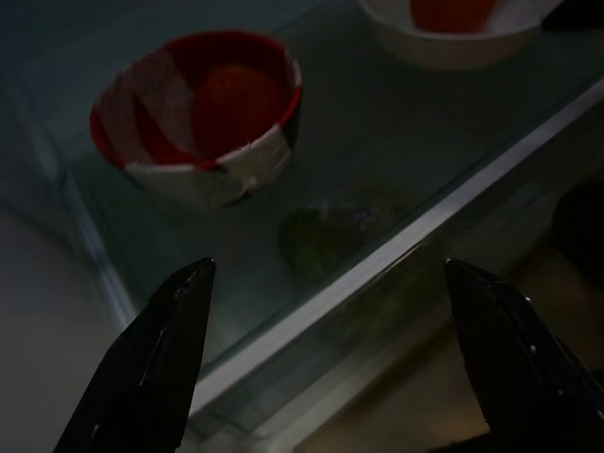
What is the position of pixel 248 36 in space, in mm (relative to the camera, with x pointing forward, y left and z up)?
(250, 37, 128)

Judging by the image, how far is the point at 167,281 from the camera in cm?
8.8

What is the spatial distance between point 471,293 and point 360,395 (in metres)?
0.389

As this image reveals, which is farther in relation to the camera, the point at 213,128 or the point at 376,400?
the point at 376,400

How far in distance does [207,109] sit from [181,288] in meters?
0.219

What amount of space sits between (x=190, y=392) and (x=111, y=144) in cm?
19.4

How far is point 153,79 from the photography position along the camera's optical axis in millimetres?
259

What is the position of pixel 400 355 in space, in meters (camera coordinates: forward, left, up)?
(0.443, -0.115, -0.152)

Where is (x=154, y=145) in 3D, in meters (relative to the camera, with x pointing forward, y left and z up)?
(0.268, 0.107, 0.059)

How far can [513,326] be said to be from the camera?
73mm

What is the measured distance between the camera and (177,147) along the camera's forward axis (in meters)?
0.280

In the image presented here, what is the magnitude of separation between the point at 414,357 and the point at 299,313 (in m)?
0.296

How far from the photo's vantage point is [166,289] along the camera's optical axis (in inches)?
3.32

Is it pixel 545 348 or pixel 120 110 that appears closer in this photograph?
pixel 545 348

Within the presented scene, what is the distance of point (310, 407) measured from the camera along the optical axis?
1.240 ft

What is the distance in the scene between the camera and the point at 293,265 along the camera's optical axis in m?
0.403

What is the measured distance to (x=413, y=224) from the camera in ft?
0.787

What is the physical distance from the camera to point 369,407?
1.455 ft

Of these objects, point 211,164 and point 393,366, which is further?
point 393,366

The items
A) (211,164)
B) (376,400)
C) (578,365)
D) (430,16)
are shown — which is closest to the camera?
(578,365)

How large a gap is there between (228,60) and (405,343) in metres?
0.352

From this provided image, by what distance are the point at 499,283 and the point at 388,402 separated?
0.413 m

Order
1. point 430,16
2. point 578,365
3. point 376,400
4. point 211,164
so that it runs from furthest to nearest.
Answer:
point 376,400
point 430,16
point 211,164
point 578,365
